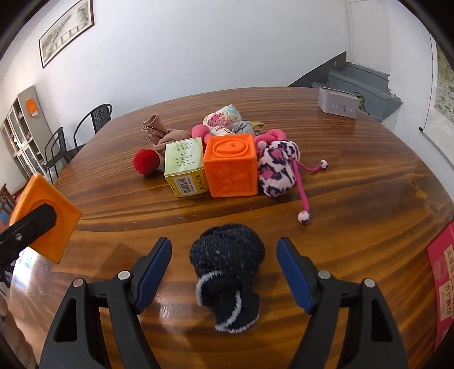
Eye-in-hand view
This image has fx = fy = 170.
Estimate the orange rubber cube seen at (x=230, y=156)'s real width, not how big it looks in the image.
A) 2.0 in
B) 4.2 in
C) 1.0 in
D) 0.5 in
A
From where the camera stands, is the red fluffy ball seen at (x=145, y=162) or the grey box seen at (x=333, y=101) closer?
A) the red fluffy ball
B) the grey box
A
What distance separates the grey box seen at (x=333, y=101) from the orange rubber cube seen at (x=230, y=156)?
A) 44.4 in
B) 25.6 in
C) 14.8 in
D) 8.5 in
C
